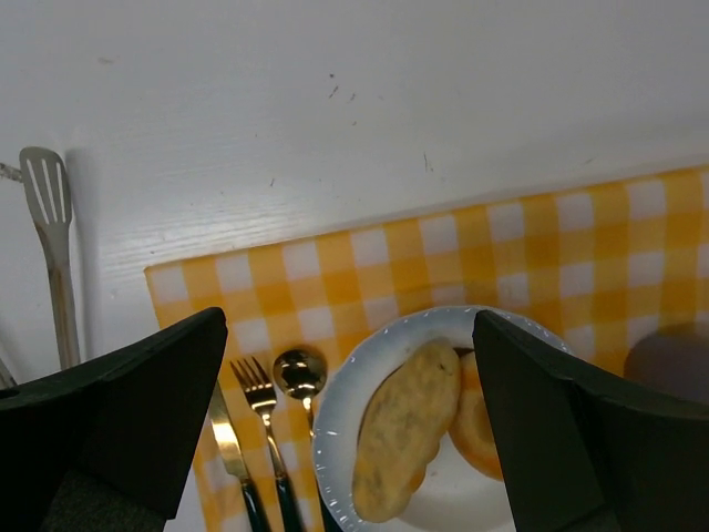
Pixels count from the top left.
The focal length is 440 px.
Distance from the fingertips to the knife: 24.5 centimeters.
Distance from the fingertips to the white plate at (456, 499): 26.4 centimeters.
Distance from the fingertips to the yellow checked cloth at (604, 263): 24.6 centimeters.
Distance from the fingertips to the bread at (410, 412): 15.5 centimeters.
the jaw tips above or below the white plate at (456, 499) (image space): Above.
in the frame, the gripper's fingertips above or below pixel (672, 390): Above.
